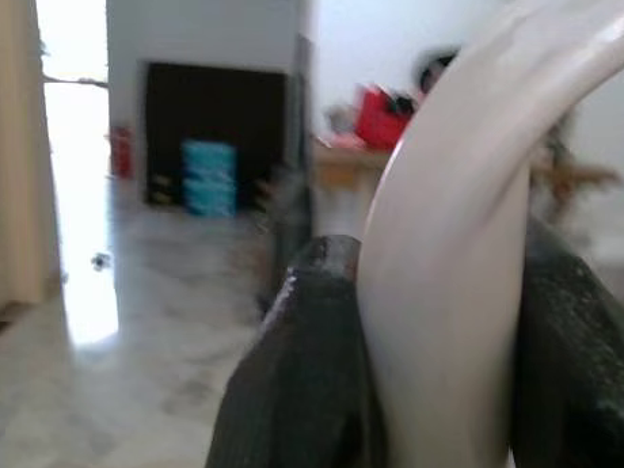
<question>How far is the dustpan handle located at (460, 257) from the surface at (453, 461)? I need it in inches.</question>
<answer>1.2 in</answer>
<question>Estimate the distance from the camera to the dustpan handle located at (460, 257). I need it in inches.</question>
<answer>2.3 in</answer>
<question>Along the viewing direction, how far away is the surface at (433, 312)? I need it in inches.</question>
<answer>2.4 in</answer>
